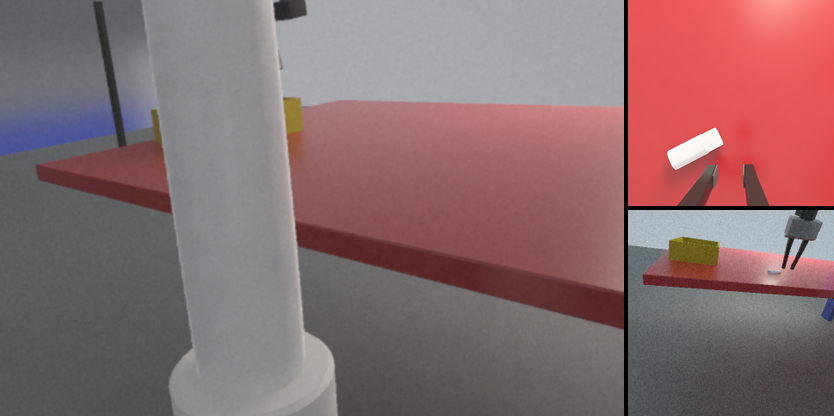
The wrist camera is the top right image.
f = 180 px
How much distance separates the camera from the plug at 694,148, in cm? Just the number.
19.3
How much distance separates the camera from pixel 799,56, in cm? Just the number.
21.8
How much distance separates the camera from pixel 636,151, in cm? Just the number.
21.4
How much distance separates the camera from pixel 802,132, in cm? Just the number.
20.3
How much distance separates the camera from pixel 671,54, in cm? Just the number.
23.0
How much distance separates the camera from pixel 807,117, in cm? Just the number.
20.5
